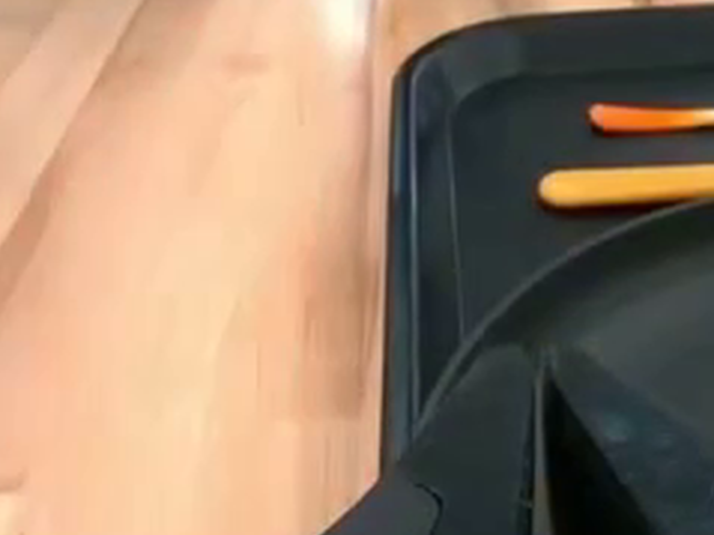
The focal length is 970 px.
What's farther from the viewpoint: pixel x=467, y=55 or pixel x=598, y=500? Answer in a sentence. Comparing how far pixel x=467, y=55 and pixel x=598, y=500 are from the camera, the farther is pixel x=467, y=55.
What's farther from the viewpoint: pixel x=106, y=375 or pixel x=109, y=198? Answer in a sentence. Comparing how far pixel x=106, y=375 and pixel x=109, y=198 are from the camera, the farther is pixel x=109, y=198.
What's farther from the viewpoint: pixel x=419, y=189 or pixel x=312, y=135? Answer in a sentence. Comparing how far pixel x=419, y=189 and pixel x=312, y=135 are from the camera, the farther is pixel x=312, y=135.
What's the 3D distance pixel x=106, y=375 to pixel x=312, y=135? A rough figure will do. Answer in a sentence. Taking depth into account, pixel x=106, y=375 and pixel x=312, y=135 are 15 centimetres apart.
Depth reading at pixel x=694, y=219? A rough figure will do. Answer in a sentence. The camera sees pixel x=694, y=219 at a depth of 31 centimetres.
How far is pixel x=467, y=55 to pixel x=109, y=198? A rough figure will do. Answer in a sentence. Going straight from pixel x=467, y=55 to pixel x=109, y=198 covers 17 centimetres.
